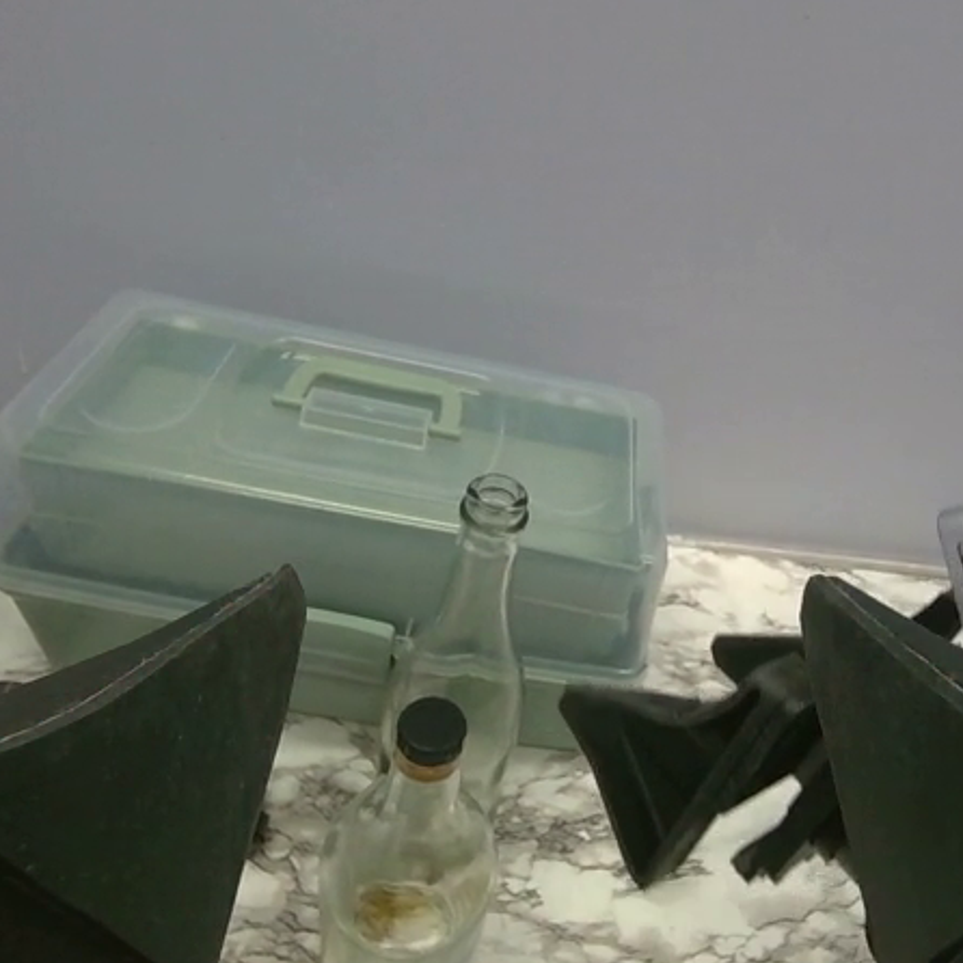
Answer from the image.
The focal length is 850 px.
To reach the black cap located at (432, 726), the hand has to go left.
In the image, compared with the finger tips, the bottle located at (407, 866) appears lower.
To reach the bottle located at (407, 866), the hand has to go left.
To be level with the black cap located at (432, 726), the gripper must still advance 65 millimeters.
